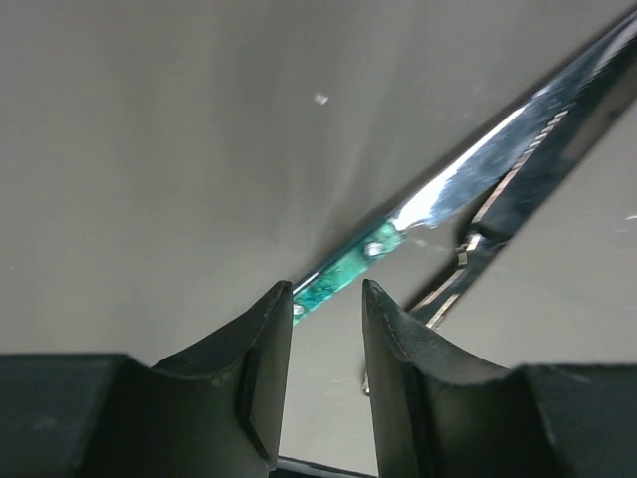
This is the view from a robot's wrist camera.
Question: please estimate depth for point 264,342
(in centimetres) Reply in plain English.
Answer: I'd estimate 8.8 cm.

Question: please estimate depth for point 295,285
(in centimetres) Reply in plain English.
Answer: I'd estimate 17.5 cm.

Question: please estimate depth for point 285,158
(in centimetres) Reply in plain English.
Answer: I'd estimate 14.4 cm.

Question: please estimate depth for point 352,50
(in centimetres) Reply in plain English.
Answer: I'd estimate 12.3 cm.

